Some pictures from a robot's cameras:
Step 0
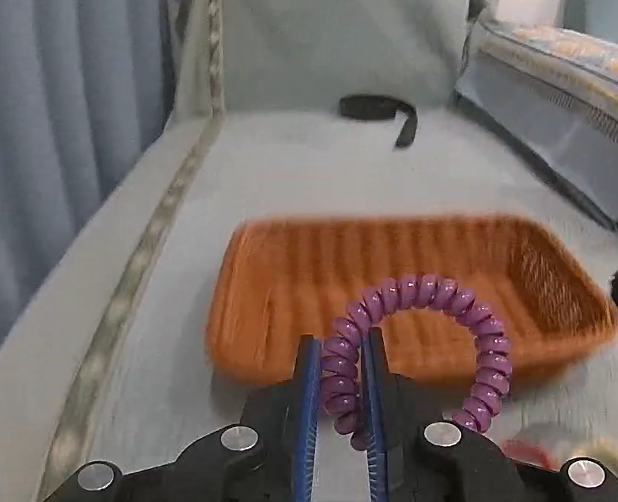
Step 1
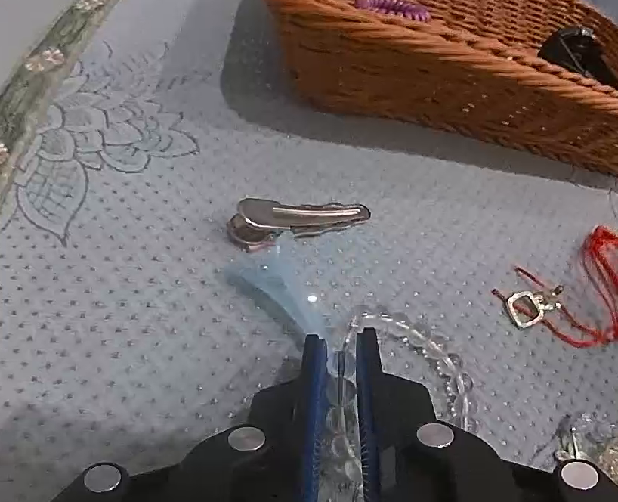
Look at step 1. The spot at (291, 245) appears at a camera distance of 7 inches.
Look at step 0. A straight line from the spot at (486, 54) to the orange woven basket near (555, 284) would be 34 inches long.
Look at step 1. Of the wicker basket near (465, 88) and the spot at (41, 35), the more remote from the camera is the spot at (41, 35).
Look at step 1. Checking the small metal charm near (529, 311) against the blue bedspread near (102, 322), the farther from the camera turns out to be the small metal charm.
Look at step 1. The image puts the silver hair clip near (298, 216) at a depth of 7 inches.
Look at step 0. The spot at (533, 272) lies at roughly 15 inches from the camera.
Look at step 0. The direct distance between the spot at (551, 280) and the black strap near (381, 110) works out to 31 inches.
